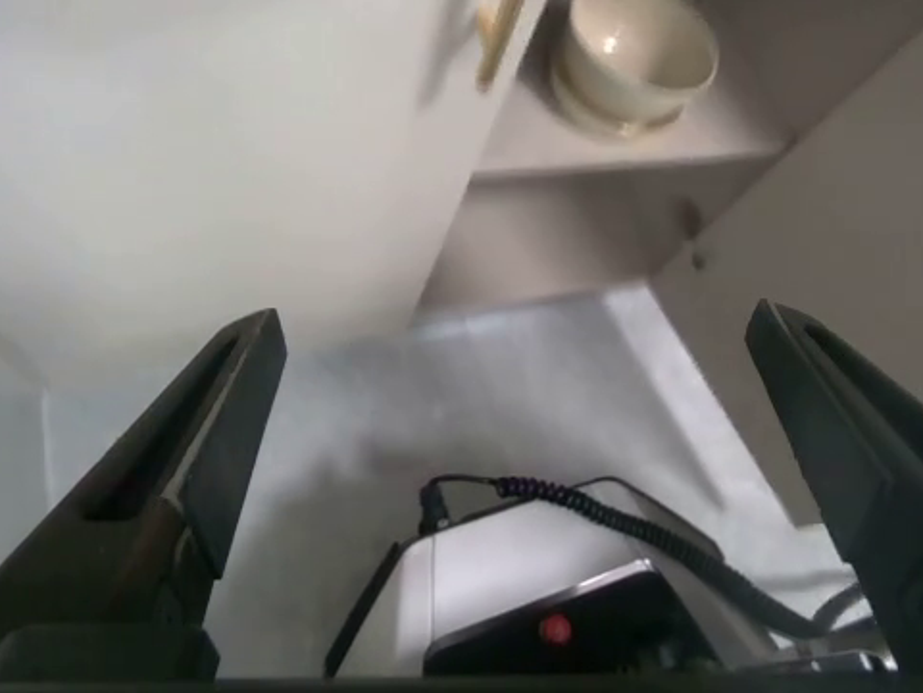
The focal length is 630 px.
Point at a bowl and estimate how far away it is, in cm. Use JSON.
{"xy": [664, 45], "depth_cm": 66.6}
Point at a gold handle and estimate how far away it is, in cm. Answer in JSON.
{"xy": [498, 31], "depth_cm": 34.8}
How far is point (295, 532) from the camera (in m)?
0.773
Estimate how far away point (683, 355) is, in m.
1.063
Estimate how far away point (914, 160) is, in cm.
58.5
